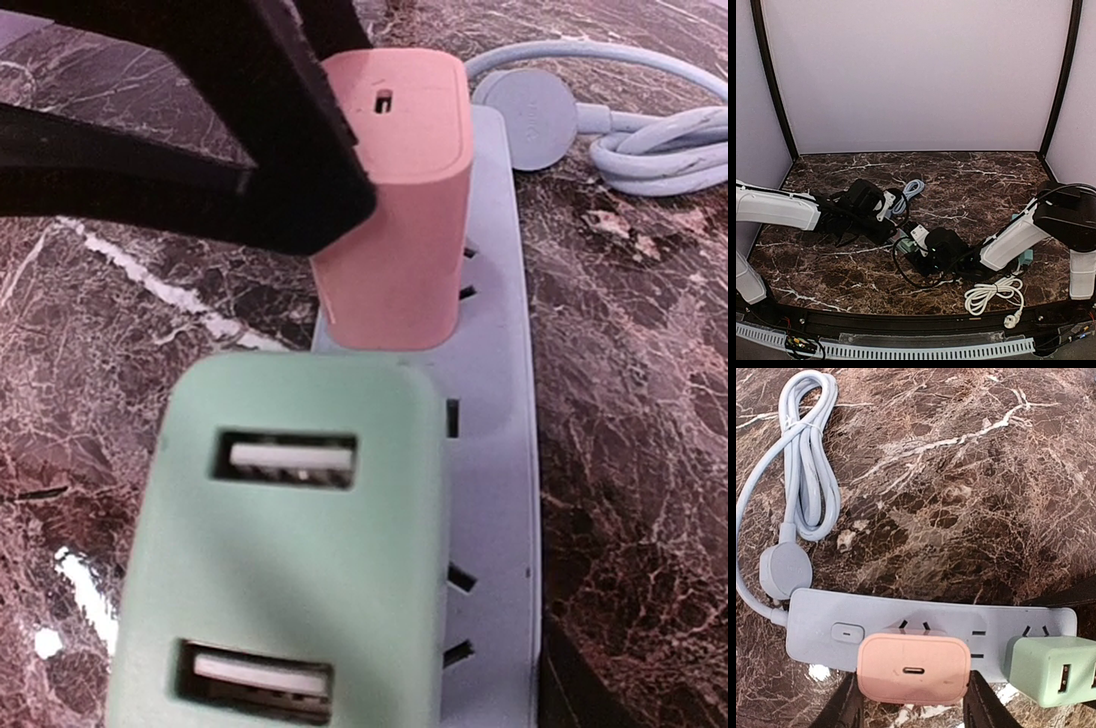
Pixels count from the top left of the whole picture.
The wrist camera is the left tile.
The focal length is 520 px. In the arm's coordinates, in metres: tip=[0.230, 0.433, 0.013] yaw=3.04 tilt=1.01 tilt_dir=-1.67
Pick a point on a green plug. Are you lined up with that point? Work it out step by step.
Green plug: at (291, 561)
Spot straight below the gripper: (400, 629)
Gap right in the picture ≈ -0.008 m
Gap up in the picture ≈ 0.000 m
Picture right, in the arm's axes = (cos(yaw), sin(yaw)) = (cos(3.04), sin(3.04)) = (-0.995, 0.101)
Picture up, in the arm's axes = (-sin(yaw), cos(yaw)) = (-0.101, -0.995)
Move = gap right × picture right + gap up × picture up = -0.008 × (-0.995, 0.101) + 0.000 × (-0.101, -0.995) = (0.008, -0.001) m
Goal = tip + move = (0.230, 0.433) + (0.008, -0.001) = (0.238, 0.432) m
Distance to move = √(0.008² + (-0.001)²) = 0.008 m
Lined up (within 0.02 m)? 0.008 < 0.02, so yes
